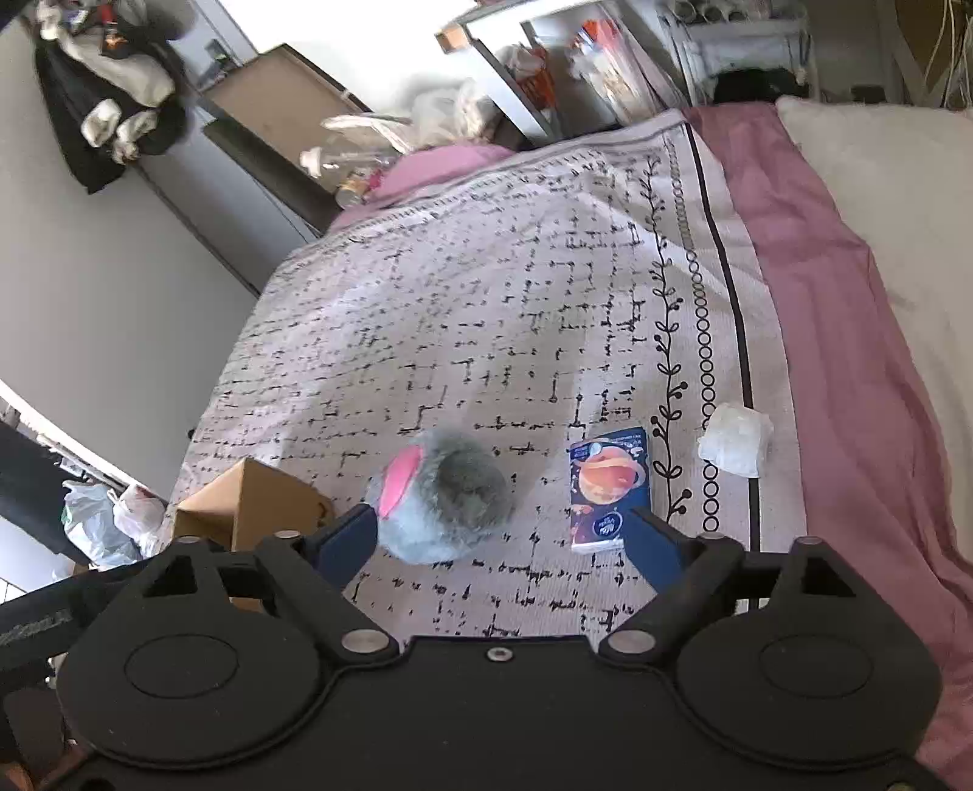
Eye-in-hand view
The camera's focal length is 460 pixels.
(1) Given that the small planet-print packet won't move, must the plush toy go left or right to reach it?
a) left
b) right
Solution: b
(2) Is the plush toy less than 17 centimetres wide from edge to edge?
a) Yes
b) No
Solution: a
